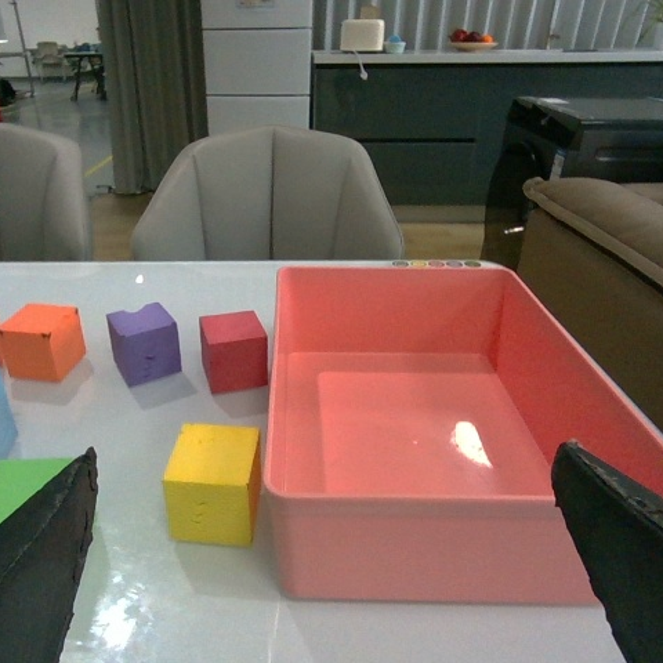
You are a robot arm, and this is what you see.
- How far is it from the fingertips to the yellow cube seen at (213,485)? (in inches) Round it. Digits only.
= 11
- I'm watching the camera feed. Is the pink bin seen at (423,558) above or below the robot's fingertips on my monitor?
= below
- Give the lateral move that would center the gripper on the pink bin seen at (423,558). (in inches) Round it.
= right: 4
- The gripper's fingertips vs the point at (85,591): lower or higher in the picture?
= higher
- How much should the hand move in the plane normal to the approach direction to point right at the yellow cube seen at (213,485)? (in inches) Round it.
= left: 2 / down: 8
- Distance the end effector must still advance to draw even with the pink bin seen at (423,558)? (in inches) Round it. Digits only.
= 6
